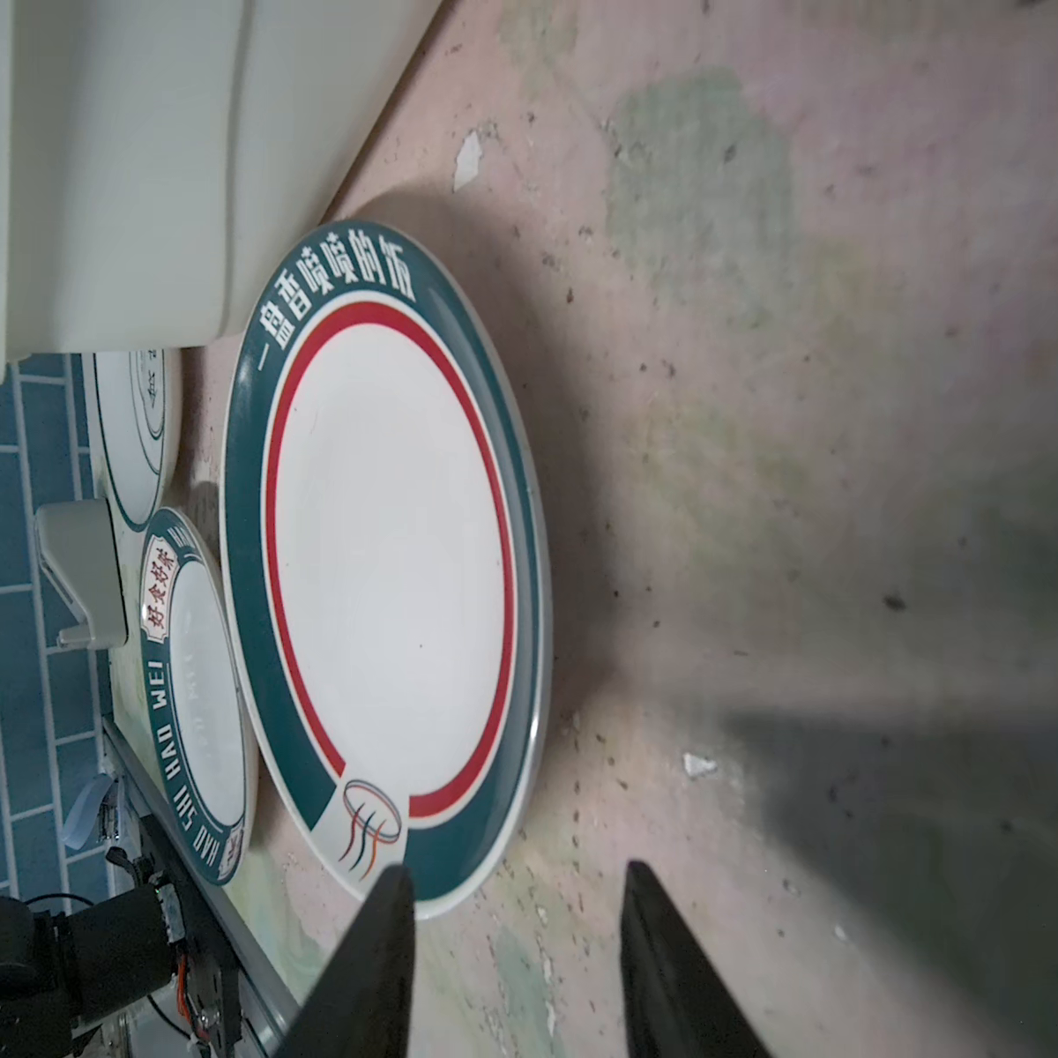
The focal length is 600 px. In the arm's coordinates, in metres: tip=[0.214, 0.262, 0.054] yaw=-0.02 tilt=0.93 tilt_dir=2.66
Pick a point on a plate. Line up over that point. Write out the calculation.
Plate: at (383, 523)
Spot straight below the gripper: (648, 806)
Error right in the picture ≈ -0.088 m
Error up in the picture ≈ 0.049 m
Picture right, in the arm's axes = (cos(yaw), sin(yaw)) = (cos(-0.02), sin(-0.02)) = (1.000, -0.020)
Picture up, in the arm's axes = (-sin(yaw), cos(yaw)) = (0.020, 1.000)
Move = error right × picture right + error up × picture up = -0.088 × (1.000, -0.020) + 0.049 × (0.020, 1.000) = (-0.087, 0.051) m
Goal = tip + move = (0.214, 0.262) + (-0.087, 0.051) = (0.127, 0.313) m
Length of the move = √((-0.087)² + 0.051²) = 0.101 m
Lined up before the move (within 0.02 m)? 0.101 ≥ 0.02, so no
